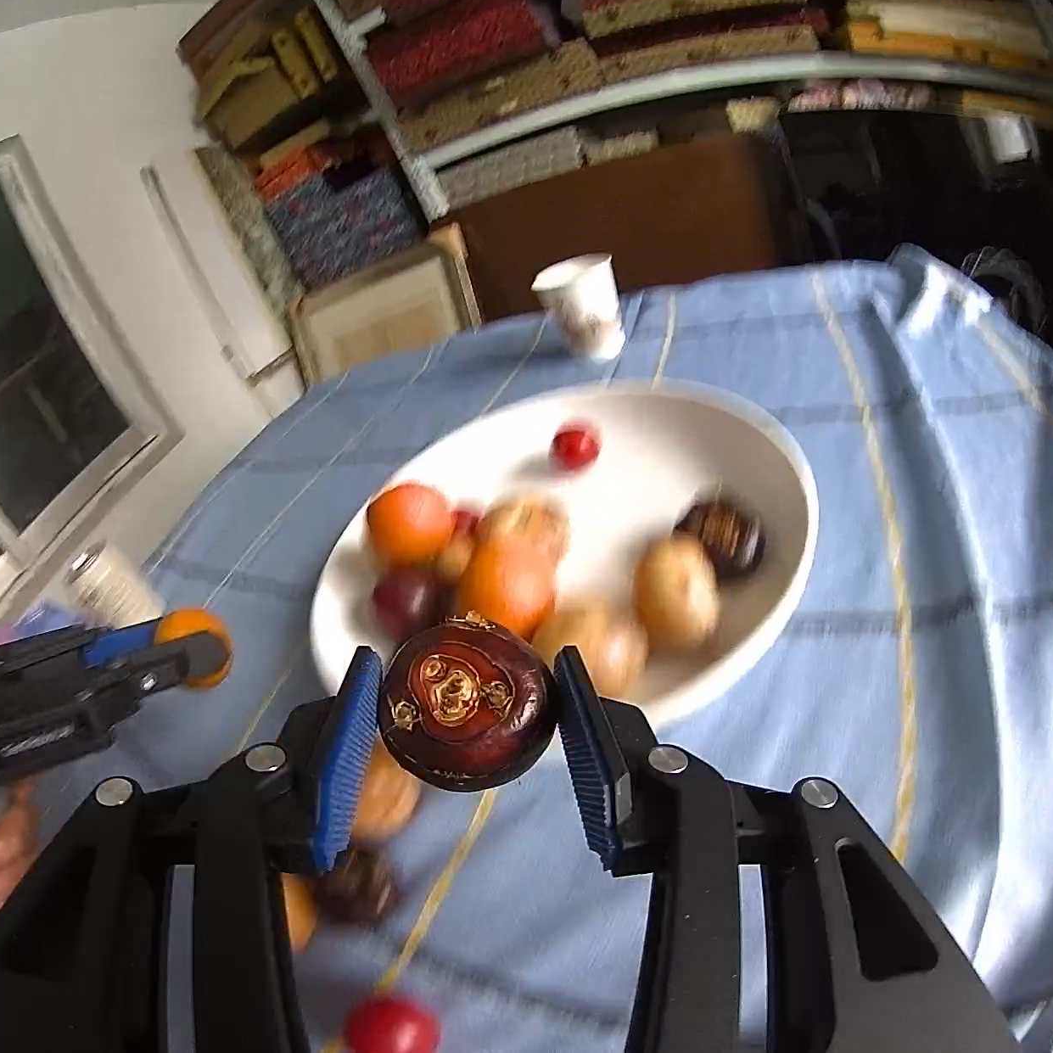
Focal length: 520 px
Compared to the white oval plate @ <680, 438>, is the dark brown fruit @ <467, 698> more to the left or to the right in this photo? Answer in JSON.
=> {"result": "left"}
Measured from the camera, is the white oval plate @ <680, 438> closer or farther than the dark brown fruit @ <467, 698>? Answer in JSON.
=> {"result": "farther"}
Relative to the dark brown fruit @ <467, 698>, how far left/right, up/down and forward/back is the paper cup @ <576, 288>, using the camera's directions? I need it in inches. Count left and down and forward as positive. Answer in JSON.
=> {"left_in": -3.7, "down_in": -9.6, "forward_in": 12.0}
